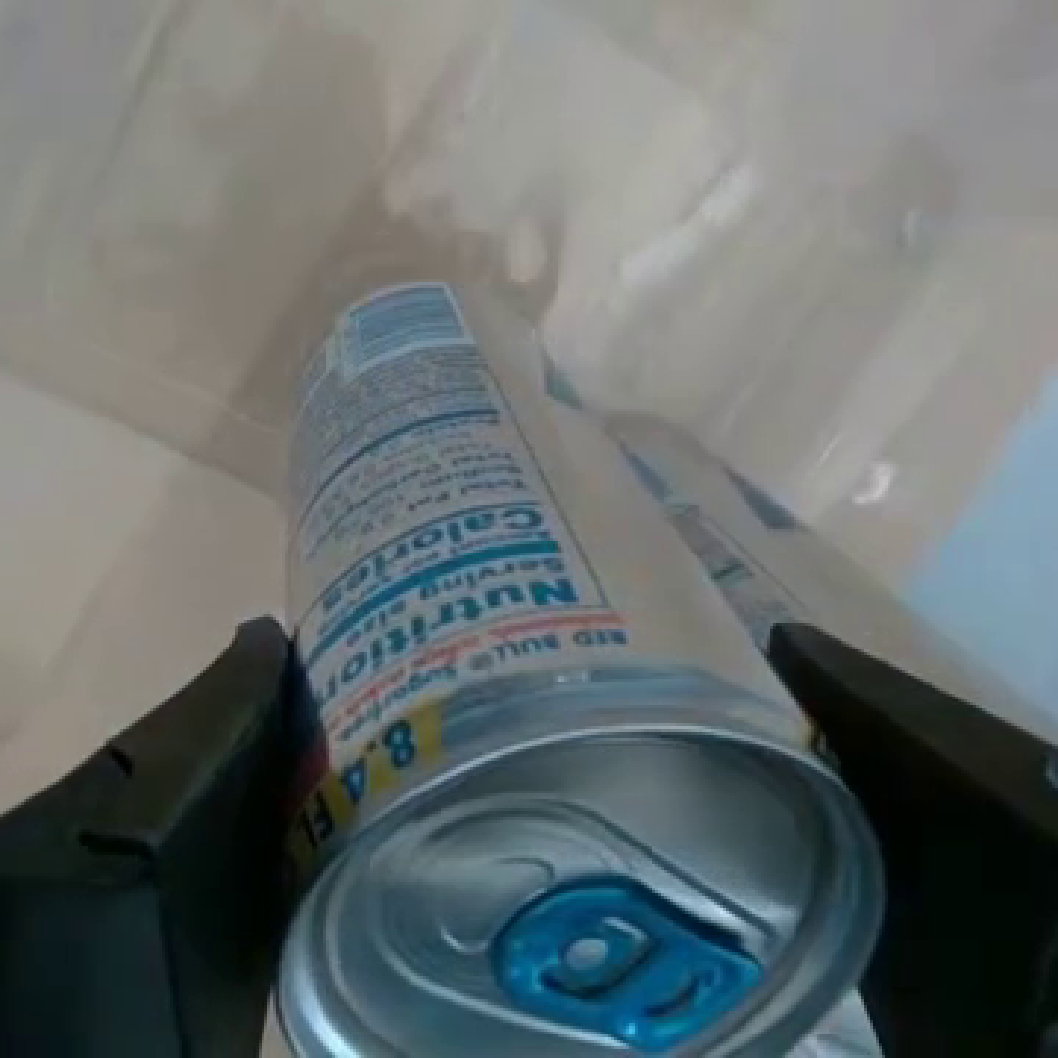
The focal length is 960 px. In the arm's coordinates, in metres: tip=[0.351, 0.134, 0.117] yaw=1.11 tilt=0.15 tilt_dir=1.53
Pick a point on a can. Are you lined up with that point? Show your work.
Can: pixel (586, 847)
Where the gripper would land: (551, 687)
Offset right in the image ≈ -0.004 m
Offset up in the image ≈ 0.001 m
Image right, in the arm's axes = (cos(yaw), sin(yaw)) = (cos(1.11), sin(1.11)) = (0.445, 0.896)
Image up, in the arm's axes = (-sin(yaw), cos(yaw)) = (-0.896, 0.445)
Move = offset right × image right + offset up × image up = -0.004 × (0.445, 0.896) + 0.001 × (-0.896, 0.445) = (-0.003, -0.003) m
Target = tip + move = (0.351, 0.134) + (-0.003, -0.003) = (0.348, 0.131) m
Distance to move = √((-0.003)² + (-0.003)²) = 0.004 m
Lined up (within 0.02 m)? 0.004 < 0.02, so yes
